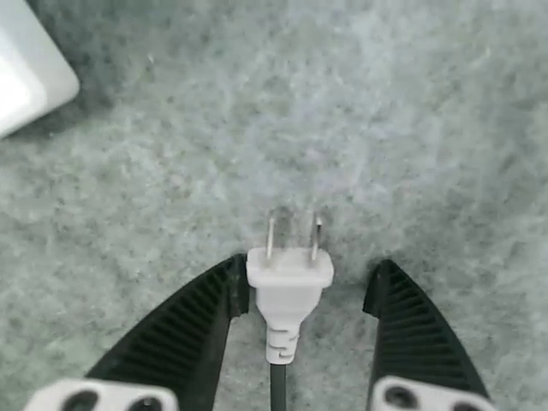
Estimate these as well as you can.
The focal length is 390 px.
<question>With the spot at pixel (x=41, y=67) as zero, what's the depth of the spot at pixel (x=199, y=281)?</question>
<answer>0.025 m.</answer>
<question>What distance separates the white two-prong plastic plug at pixel (x=290, y=271) from the camera?</question>
<answer>0.107 m.</answer>
<question>Figure out whether the spot at pixel (x=73, y=286) or the spot at pixel (x=434, y=393) is nearer the camera.</question>
<answer>The spot at pixel (x=434, y=393).</answer>
